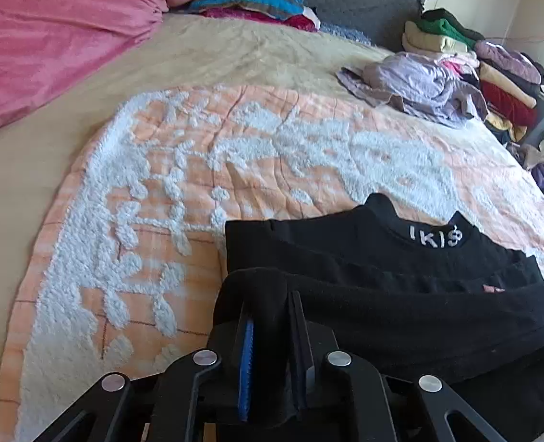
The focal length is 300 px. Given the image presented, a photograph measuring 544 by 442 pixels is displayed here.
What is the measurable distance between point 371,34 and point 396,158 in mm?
1670

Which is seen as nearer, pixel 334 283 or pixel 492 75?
pixel 334 283

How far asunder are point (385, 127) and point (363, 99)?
0.144 meters

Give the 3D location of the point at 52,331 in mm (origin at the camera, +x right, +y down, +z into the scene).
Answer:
(-145, 72, 146)

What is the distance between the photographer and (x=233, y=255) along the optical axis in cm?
19.7

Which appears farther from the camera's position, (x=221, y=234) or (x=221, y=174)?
(x=221, y=174)

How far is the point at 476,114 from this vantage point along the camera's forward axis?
704mm

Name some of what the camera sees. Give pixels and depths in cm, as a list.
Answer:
- orange-and-white blanket (182,175): 27.8 cm

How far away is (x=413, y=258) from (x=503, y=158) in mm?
708

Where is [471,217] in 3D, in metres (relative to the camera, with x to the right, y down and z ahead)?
(0.287, -0.008, 0.357)

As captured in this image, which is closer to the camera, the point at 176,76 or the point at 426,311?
the point at 426,311

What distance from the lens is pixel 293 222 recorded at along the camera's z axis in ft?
0.793

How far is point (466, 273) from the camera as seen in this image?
0.828 feet

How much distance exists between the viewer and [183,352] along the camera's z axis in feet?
0.538

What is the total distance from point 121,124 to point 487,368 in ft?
1.442

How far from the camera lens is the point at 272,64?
0.663m

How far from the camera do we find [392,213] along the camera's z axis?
27.7 centimetres

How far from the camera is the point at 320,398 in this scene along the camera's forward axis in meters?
0.062
